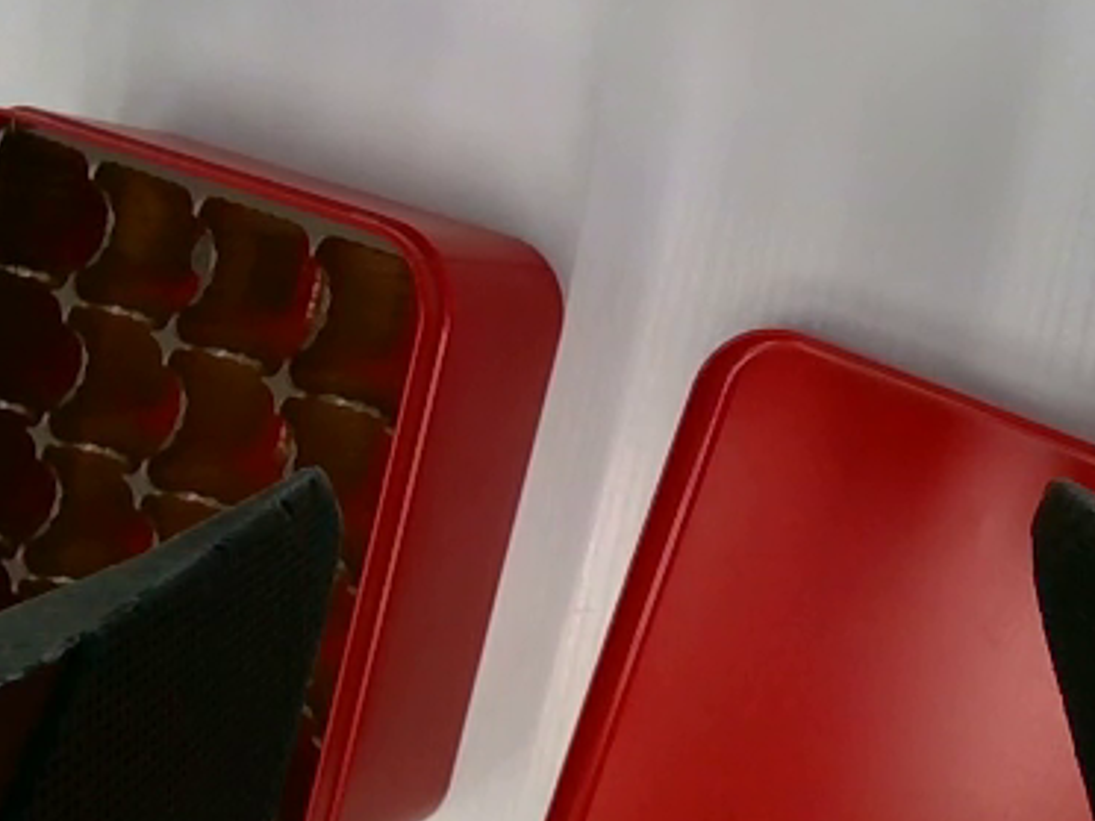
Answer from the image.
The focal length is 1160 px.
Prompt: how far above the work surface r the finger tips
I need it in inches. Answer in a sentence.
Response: I'd estimate 5.7 inches.

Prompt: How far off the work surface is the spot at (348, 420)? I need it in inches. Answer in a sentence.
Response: Its height is 1.9 inches.

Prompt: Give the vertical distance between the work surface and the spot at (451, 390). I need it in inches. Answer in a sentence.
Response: It's 1.8 inches up.

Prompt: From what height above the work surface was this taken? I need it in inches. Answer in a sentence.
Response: It's 11.0 inches up.

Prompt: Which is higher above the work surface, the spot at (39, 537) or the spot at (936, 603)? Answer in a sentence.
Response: The spot at (39, 537) is higher.

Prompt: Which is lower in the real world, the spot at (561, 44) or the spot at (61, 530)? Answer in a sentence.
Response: It's the spot at (561, 44).

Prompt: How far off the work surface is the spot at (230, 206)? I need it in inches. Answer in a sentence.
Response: Its height is 1.9 inches.

